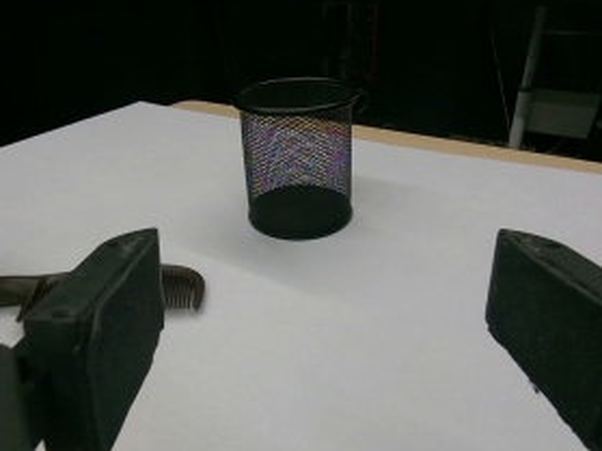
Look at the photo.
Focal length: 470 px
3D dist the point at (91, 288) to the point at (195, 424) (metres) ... 0.167
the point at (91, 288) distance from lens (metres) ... 0.071
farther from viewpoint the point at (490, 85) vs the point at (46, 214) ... point at (490, 85)
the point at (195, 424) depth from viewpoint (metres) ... 0.215
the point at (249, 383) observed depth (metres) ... 0.235
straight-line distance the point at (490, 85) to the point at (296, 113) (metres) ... 1.665
